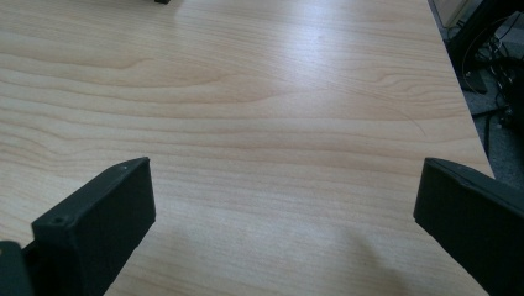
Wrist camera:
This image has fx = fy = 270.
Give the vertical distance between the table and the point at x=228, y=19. Approx. 0 millimetres.
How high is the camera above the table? Approx. 109 millimetres.
